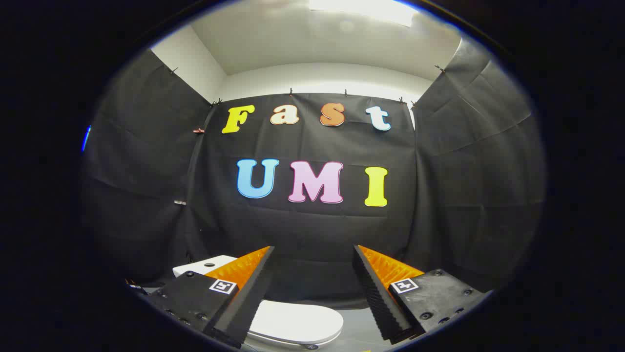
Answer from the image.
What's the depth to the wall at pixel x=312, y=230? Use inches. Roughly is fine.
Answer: About 38 in.
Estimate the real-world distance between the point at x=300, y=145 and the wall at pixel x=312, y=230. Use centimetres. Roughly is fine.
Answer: About 69 cm.
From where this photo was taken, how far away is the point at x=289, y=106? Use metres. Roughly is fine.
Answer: About 1.28 m.
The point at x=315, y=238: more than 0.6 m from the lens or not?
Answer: Yes.
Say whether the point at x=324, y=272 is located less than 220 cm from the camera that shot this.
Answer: Yes.
